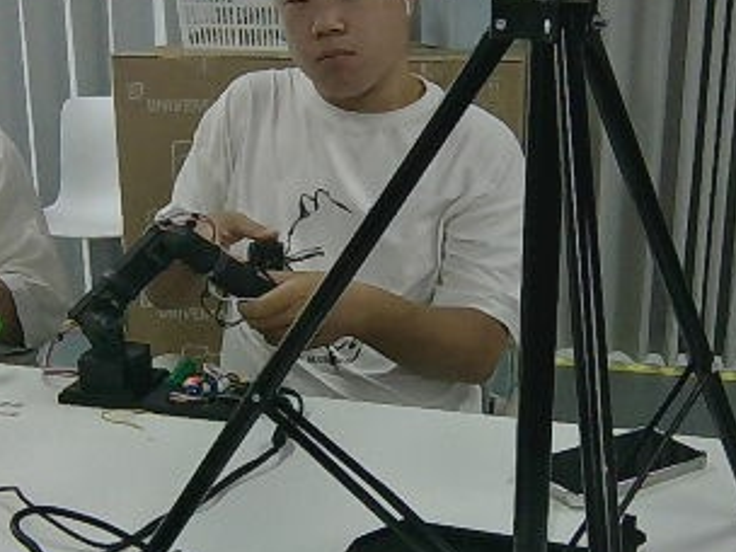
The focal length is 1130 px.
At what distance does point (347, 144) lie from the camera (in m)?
1.525

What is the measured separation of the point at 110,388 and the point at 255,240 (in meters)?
0.388

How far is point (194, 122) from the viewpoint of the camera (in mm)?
2589

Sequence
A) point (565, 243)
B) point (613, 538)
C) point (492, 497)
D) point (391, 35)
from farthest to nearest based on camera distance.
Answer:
point (391, 35)
point (492, 497)
point (565, 243)
point (613, 538)

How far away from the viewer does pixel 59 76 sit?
3.630 metres

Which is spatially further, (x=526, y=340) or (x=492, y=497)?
(x=492, y=497)

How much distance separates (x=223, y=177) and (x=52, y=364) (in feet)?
1.544

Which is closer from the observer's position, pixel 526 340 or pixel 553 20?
pixel 553 20

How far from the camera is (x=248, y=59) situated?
8.316 ft

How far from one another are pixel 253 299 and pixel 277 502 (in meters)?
0.508

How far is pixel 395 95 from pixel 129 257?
0.427 meters

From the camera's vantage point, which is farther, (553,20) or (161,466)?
(161,466)

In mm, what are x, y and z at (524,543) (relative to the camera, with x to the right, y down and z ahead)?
(98, 167, 697)

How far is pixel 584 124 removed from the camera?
0.574 metres

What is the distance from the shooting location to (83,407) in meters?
1.150

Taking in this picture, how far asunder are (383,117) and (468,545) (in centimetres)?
81.2

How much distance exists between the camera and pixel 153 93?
2.593 metres

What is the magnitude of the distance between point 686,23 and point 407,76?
187.0cm

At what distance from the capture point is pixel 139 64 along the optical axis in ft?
8.487

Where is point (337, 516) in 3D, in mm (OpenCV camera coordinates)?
(-25, 198, 921)

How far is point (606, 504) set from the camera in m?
0.512

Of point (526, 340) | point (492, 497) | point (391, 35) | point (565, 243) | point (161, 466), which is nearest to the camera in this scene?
point (565, 243)

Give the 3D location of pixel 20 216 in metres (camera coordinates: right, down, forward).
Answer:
(-0.510, -0.087, 1.679)
